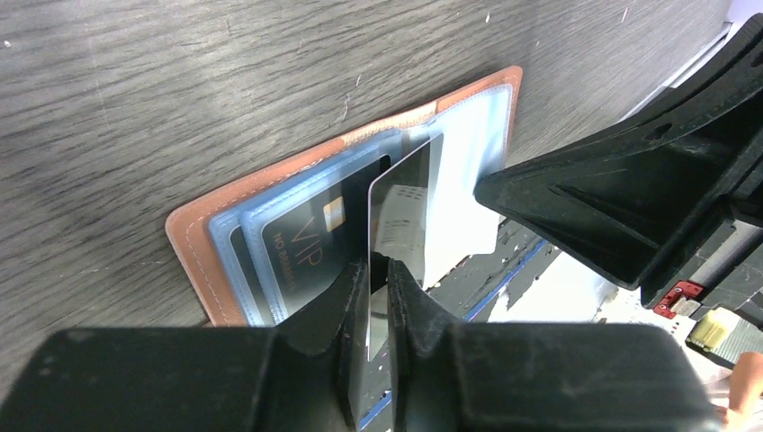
**The card holder at (189, 229) would end up on which side, right or left, if the picture were turned through 180°?**
Right

**If the robot was trying to centre the card holder at (189, 229), did its aim overshoot to the right?**
Yes

